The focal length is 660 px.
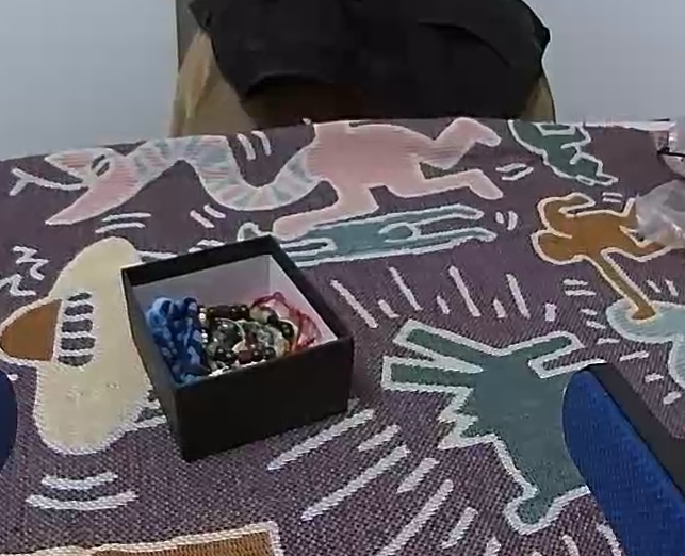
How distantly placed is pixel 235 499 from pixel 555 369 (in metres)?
0.23

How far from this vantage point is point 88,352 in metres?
0.41

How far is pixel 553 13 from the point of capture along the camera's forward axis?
150.6cm

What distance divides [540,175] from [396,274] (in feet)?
0.80

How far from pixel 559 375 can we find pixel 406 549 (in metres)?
0.17

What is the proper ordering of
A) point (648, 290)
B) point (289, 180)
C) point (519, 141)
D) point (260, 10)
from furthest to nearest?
point (260, 10) → point (519, 141) → point (289, 180) → point (648, 290)

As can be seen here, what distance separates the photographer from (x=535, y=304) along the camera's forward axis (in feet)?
1.60

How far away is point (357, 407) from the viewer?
39.7 centimetres

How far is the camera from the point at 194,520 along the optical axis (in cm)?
32.0

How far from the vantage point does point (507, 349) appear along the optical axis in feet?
1.46

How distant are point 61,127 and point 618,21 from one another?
1524mm

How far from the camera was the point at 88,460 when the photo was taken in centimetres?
34.2

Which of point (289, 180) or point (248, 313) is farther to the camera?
point (289, 180)

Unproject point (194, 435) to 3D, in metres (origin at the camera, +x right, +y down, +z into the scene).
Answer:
(-0.077, 0.086, 0.341)

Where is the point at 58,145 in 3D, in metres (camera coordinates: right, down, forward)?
(-0.839, -0.376, 1.781)

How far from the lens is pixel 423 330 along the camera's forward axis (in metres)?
0.46

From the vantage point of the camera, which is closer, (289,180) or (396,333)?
(396,333)

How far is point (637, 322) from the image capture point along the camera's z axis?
18.53 inches

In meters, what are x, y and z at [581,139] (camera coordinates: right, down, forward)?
(0.280, -0.153, 0.717)

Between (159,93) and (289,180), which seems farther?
(159,93)

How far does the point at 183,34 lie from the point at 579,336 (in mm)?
1581

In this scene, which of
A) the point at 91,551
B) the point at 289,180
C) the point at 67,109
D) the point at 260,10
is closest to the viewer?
the point at 91,551

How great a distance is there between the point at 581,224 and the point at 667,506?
546 millimetres
